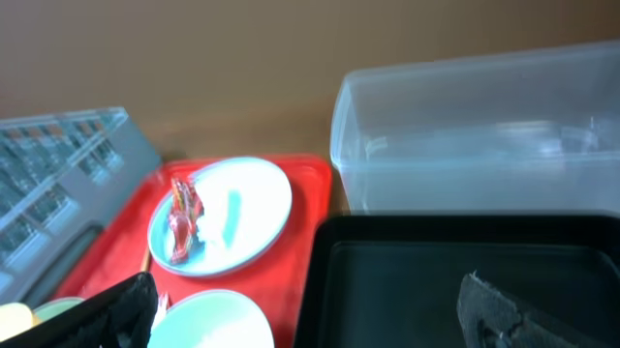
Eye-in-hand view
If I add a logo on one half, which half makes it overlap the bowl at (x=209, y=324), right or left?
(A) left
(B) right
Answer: A
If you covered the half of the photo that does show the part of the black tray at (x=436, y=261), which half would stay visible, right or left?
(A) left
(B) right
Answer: A
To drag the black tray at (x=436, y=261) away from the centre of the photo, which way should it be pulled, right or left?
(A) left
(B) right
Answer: B
